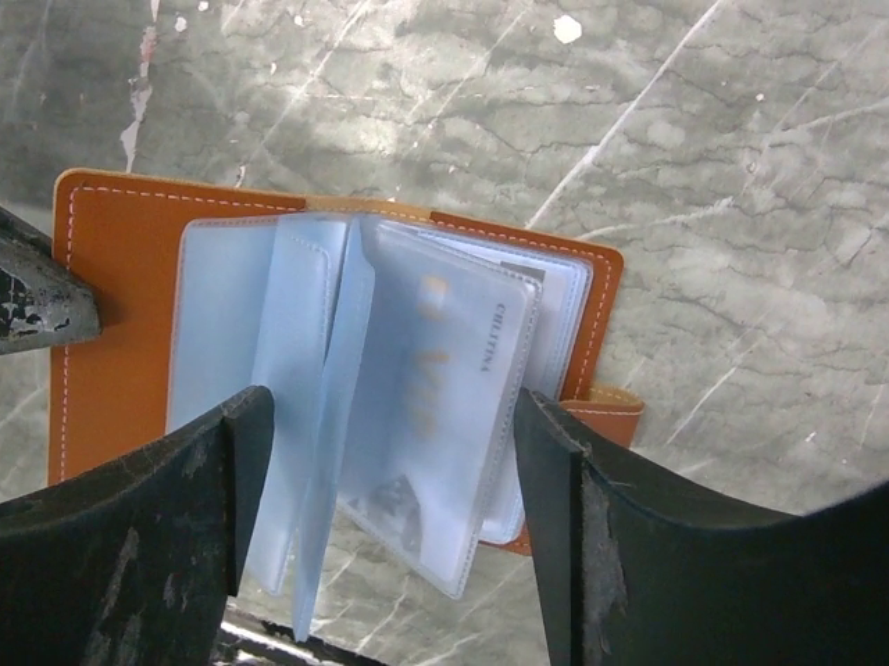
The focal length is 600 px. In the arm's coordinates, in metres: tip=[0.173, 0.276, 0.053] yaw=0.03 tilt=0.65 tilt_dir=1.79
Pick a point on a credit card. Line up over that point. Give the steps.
Credit card: pixel (441, 375)
Where the gripper would land: (397, 396)
Offset right in the picture ≈ 0.011 m
Offset up in the picture ≈ 0.007 m
Picture right, in the arm's axes = (cos(yaw), sin(yaw)) = (cos(0.03), sin(0.03)) = (1.000, 0.030)
Picture up, in the arm's axes = (-sin(yaw), cos(yaw)) = (-0.030, 1.000)
Move = offset right × picture right + offset up × picture up = 0.011 × (1.000, 0.030) + 0.007 × (-0.030, 1.000) = (0.011, 0.007) m
New position = tip + move = (0.173, 0.276) + (0.011, 0.007) = (0.184, 0.283) m
Length of the move = √(0.011² + 0.007²) = 0.013 m
Lined up before moving (within 0.02 m)? 0.013 < 0.02, so yes
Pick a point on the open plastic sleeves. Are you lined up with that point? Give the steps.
Open plastic sleeves: pixel (232, 305)
Where the gripper would land: (397, 396)
Offset right in the picture ≈ -0.038 m
Offset up in the picture ≈ 0.024 m
Picture right, in the arm's axes = (cos(yaw), sin(yaw)) = (cos(0.03), sin(0.03)) = (1.000, 0.030)
Picture up, in the arm's axes = (-sin(yaw), cos(yaw)) = (-0.030, 1.000)
Move = offset right × picture right + offset up × picture up = -0.038 × (1.000, 0.030) + 0.024 × (-0.030, 1.000) = (-0.039, 0.023) m
New position = tip + move = (0.173, 0.276) + (-0.039, 0.023) = (0.134, 0.299) m
Length of the move = √((-0.039)² + 0.023²) = 0.045 m
Lined up (within 0.02 m)? 0.045 ≥ 0.02, so no
